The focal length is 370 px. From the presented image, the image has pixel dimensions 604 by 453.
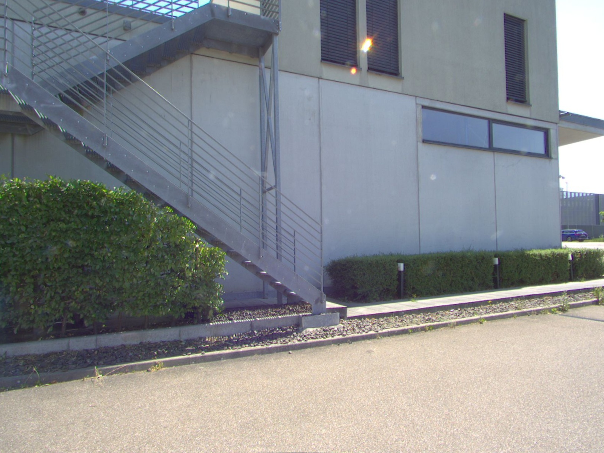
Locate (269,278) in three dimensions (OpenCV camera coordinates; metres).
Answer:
(-0.54, 0.83, 6.12)

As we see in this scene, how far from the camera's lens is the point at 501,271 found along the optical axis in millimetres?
9192

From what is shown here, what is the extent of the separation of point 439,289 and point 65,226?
718 cm

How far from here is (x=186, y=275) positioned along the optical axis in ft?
16.2

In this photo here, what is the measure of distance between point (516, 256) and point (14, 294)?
32.9 ft

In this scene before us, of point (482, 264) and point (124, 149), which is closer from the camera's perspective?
point (124, 149)

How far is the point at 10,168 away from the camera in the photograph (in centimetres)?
604

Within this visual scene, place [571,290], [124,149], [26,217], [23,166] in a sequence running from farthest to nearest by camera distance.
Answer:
[571,290]
[23,166]
[124,149]
[26,217]

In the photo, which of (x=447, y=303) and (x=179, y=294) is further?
(x=447, y=303)

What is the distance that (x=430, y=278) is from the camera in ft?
26.7

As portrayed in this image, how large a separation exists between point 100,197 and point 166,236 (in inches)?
36.0

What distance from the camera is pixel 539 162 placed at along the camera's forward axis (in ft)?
38.9

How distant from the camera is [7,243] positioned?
4.16 m

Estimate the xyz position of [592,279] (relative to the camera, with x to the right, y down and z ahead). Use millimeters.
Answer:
(8451, 1483, 10927)

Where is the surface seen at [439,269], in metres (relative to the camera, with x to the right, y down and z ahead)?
(3.02, 0.91, 8.22)

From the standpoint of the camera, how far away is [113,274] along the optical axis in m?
4.55

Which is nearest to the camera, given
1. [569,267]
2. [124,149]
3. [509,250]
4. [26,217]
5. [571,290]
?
[26,217]

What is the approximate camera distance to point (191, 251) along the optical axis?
4.95 meters

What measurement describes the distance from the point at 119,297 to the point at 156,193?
136 cm

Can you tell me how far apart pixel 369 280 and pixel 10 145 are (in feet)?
22.1

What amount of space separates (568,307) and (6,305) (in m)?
9.35

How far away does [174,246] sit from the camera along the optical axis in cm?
497

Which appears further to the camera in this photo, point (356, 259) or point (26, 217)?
point (356, 259)
